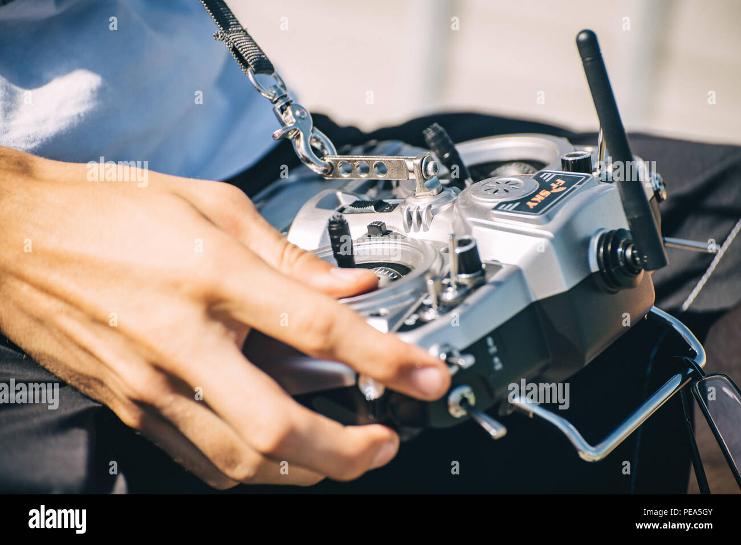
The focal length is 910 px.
Operator: What depth would a depth sensor at the camera report for the silver metal transmitter body, in meters? Digits only.
Robot: 0.282
